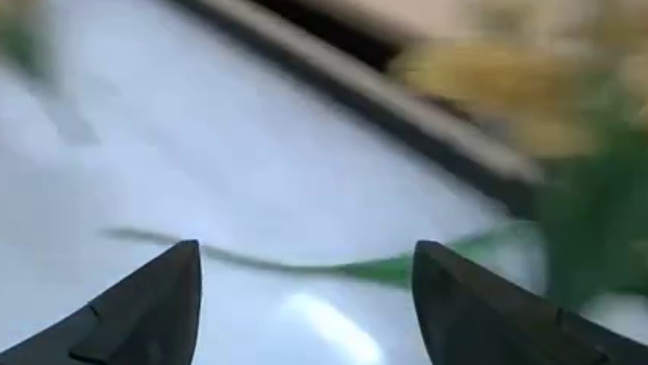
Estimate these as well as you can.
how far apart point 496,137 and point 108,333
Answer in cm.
About 38.3 cm.
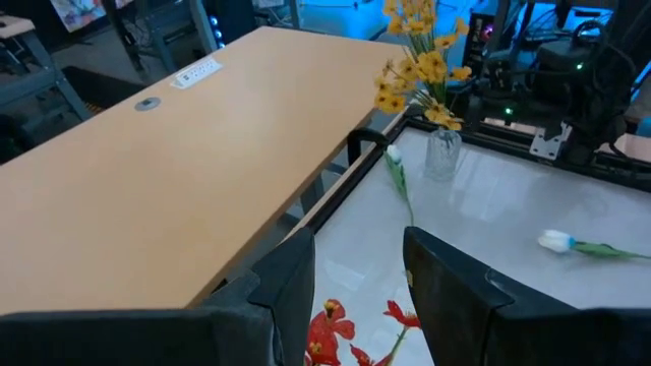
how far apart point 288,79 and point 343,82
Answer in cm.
About 18.2 cm.
